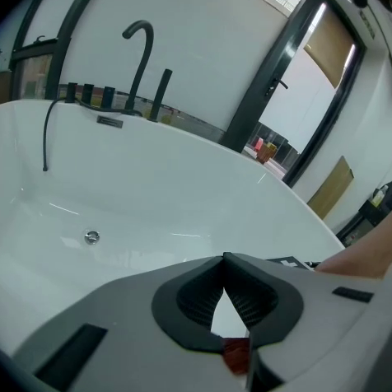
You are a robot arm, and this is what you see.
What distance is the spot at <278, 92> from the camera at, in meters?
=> 0.640
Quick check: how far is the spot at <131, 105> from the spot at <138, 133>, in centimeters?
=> 11.0
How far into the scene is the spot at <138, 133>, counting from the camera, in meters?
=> 0.399
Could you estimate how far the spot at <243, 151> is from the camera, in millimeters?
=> 987
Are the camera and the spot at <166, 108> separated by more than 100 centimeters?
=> no
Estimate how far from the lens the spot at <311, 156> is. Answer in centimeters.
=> 91.0
